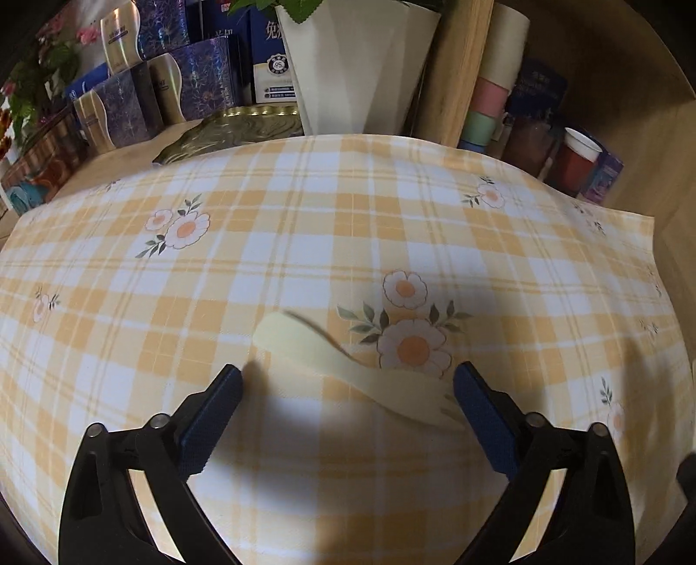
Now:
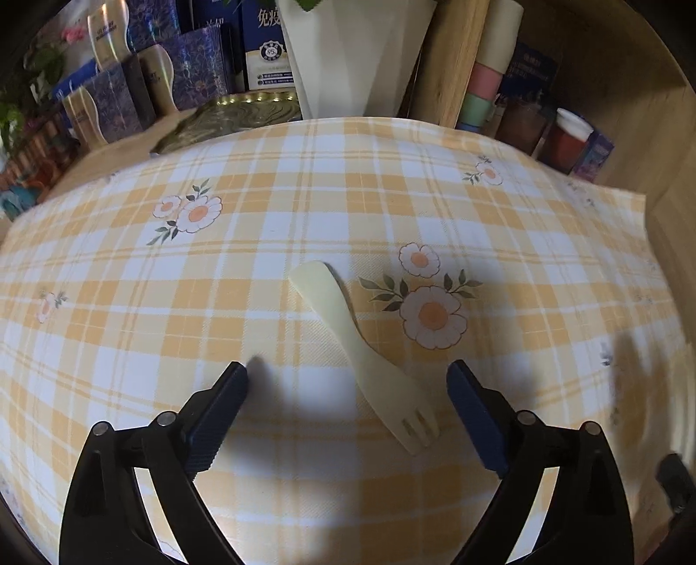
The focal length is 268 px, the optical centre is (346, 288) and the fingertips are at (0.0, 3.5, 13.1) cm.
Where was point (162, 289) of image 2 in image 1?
[144, 304]
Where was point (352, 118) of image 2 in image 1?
[350, 135]
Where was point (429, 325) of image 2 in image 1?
[408, 361]
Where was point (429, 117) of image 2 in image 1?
[431, 136]
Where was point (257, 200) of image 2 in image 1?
[243, 219]
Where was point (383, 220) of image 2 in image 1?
[370, 244]
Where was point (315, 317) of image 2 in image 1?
[287, 346]
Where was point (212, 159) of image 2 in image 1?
[206, 174]
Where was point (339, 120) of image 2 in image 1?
[337, 137]
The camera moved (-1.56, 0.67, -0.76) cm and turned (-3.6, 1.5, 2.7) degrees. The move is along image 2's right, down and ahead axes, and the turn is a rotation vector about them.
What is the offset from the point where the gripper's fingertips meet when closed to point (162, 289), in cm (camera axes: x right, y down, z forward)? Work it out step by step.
Match in image 1: (144, 304)
Lens distortion: too large to triangulate
Estimated depth: about 13.7 cm
Right of the camera: about -11.3 cm
Down from the camera: about 0.0 cm
From the fingertips = (right, down, depth) - fingertips = (-11.3, 0.0, 13.7) - (0.0, 3.5, 13.1) = (-11.3, -3.5, 0.6) cm
Between the fingers? no
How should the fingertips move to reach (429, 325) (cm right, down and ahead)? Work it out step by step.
Match in image 1: (408, 361)
Lens distortion: too large to triangulate
Estimated depth: about 13.8 cm
Right of the camera: about 4.5 cm
Down from the camera: about 2.0 cm
From the fingertips = (right, down, depth) - fingertips = (4.5, 2.0, 13.8) - (0.0, 3.5, 13.1) = (4.5, -1.5, 0.7) cm
Between the fingers? maybe
